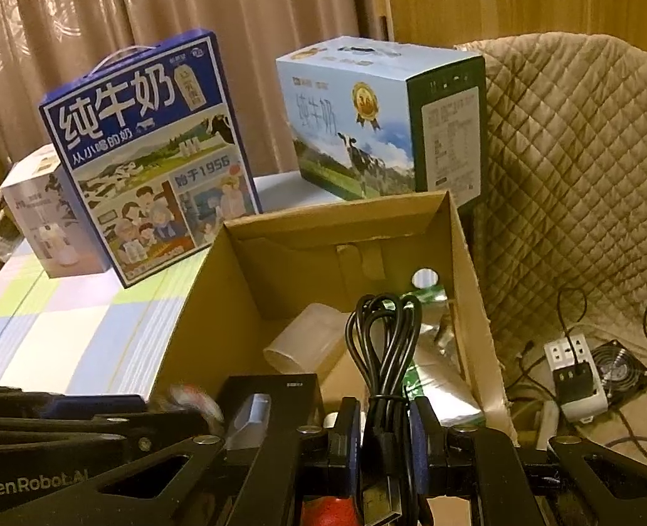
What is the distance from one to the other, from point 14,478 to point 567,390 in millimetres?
702

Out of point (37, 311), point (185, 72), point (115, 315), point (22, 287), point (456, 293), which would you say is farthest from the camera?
point (22, 287)

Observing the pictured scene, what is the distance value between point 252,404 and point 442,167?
335mm

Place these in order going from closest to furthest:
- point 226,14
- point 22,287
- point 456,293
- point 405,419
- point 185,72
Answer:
point 405,419
point 456,293
point 185,72
point 22,287
point 226,14

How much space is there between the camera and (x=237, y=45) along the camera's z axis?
1.453 m

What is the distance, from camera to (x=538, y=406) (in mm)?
647

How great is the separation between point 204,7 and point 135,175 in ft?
3.572

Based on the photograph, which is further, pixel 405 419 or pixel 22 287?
pixel 22 287

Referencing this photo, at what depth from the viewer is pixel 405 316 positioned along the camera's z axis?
0.156 m

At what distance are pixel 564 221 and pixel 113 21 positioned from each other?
4.866ft

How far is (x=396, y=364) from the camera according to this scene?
14.7cm

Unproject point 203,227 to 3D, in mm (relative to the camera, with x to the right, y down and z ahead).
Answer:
(-164, -49, 626)

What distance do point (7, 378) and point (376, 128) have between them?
22.69 inches

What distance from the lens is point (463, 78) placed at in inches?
18.73

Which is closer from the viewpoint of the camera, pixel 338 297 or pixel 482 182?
pixel 338 297

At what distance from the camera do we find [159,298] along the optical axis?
0.579 meters

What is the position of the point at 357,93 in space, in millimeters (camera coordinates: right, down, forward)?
(34, -194, 513)

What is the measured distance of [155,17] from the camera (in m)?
1.363

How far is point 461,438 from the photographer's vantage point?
90 mm

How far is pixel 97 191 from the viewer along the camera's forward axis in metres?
0.531

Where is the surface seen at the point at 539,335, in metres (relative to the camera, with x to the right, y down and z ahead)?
(0.377, 0.125, 0.756)

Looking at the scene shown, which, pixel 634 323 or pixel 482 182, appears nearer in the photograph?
pixel 482 182

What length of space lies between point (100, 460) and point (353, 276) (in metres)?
0.350
